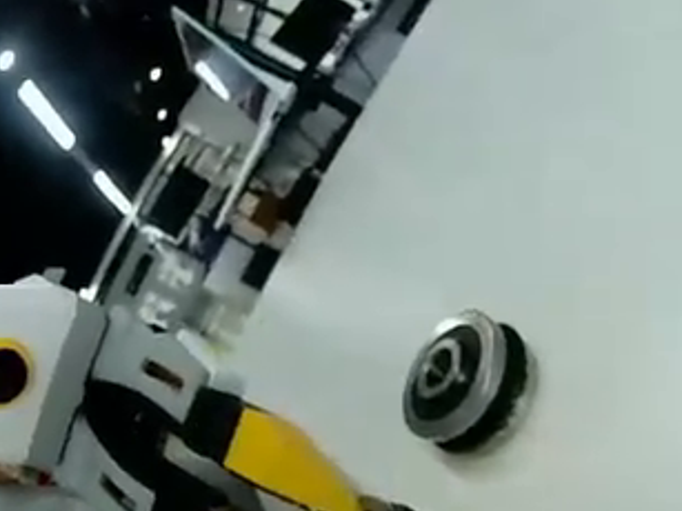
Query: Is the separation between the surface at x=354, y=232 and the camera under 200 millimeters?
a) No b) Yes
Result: a
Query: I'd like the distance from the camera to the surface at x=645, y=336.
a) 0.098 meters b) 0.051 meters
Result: a
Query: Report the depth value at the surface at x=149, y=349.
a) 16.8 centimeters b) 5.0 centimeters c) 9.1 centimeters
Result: a
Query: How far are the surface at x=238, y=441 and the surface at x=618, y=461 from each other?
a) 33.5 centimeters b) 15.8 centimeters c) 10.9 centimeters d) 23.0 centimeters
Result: c
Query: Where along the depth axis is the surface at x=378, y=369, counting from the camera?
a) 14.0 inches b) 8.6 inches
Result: b
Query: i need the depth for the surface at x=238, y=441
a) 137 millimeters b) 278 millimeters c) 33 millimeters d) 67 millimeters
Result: a
